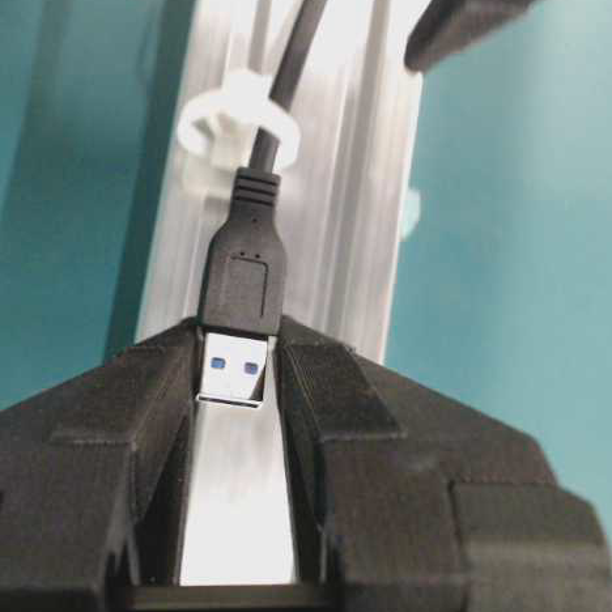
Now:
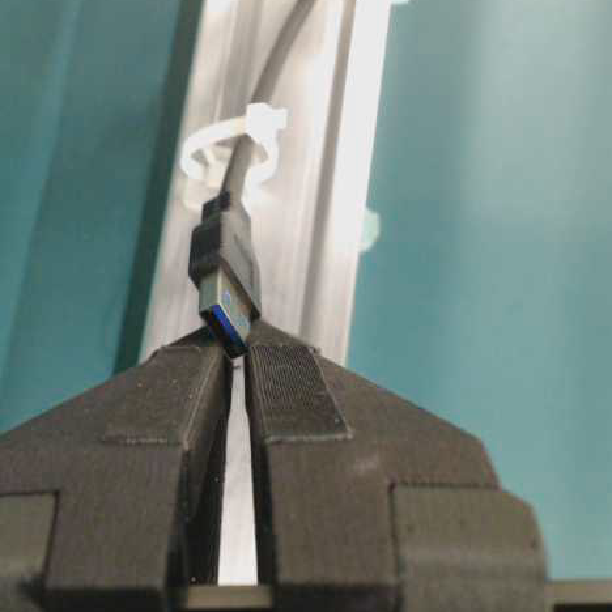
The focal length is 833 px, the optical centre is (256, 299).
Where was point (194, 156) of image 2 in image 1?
[196, 125]
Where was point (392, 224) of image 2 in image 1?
[437, 206]
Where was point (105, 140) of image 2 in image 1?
[89, 100]
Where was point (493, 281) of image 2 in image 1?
[556, 278]
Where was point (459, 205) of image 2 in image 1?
[518, 184]
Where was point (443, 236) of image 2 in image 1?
[498, 221]
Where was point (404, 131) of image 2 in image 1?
[453, 91]
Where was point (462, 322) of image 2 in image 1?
[517, 327]
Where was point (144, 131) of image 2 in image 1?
[136, 89]
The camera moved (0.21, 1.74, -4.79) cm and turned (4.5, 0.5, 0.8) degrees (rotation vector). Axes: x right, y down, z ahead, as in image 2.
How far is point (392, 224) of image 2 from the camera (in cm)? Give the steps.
Same point in image 1: (437, 206)
Lens distortion: small
Without the rotation = (437, 206) rotated by (-4.5, -0.5, -0.8) degrees = (428, 269)
Disparity in y = 269 - 224 = 45 px
Pixels from centre = 269 - 299 = -30 px
Depth = (focal length * move down - pixels from centre * move ahead) / disparity = (833 * 1.74 - (-30) * (-4.79)) / 45 = (1449.42 - 143.7) / 45 = 1305.72 / 45 = 29.0 cm
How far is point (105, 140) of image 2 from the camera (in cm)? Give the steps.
Same point in image 1: (89, 100)
Lens distortion: small
Without the rotation = (89, 100) rotated by (-4.5, -0.5, -0.8) degrees = (82, 170)
Disparity in y = 170 - 140 = 30 px
Pixels from centre = 170 - 299 = -129 px
Depth = (focal length * move down - pixels from centre * move ahead) / disparity = (833 * 1.74 - (-129) * (-4.79)) / 30 = (1449.42 - 617.91) / 30 = 831.51 / 30 = 27.7 cm
